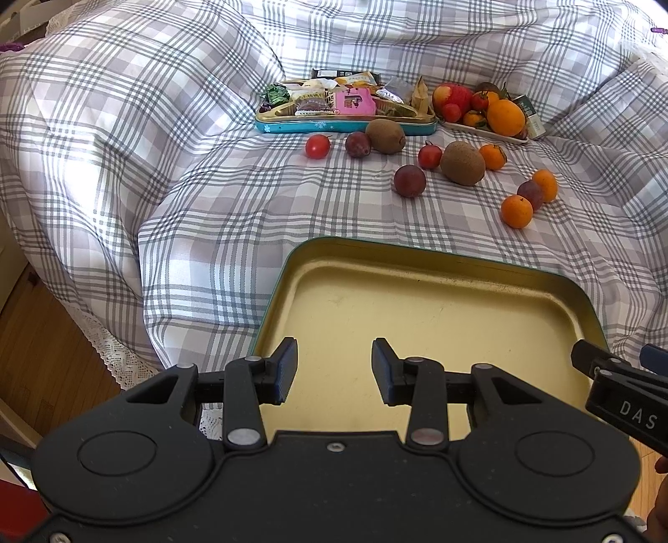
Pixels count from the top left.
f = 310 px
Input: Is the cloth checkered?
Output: Yes, it is.
Input: whats closer to the camera the spot at pixel [484, 128] or the empty gold-lined tin tray at pixel [418, 259]
Output: The empty gold-lined tin tray.
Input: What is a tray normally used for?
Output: Carrying or serving things
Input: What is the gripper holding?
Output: The gripper isn't holding anything.
Input: Quick one: depth of the spot at pixel [349, 293]?
Output: 27.7 cm.
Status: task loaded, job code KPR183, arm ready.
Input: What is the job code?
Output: KPR183
